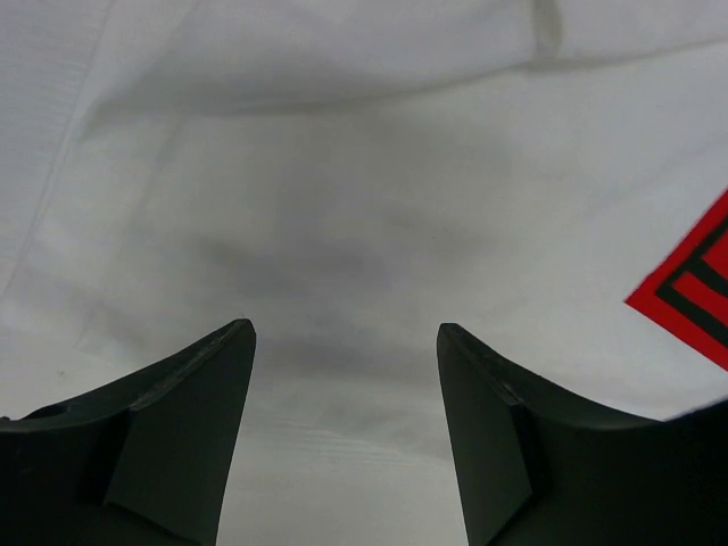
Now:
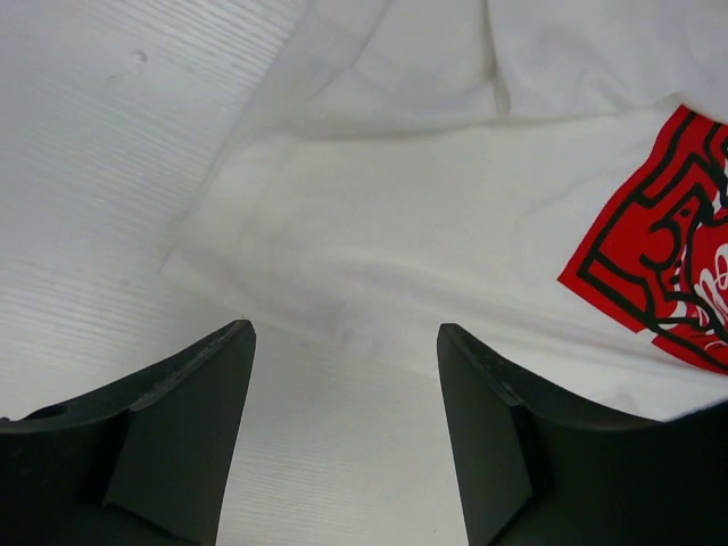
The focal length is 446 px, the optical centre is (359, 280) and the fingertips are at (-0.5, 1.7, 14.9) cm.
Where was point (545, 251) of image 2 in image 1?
[616, 266]
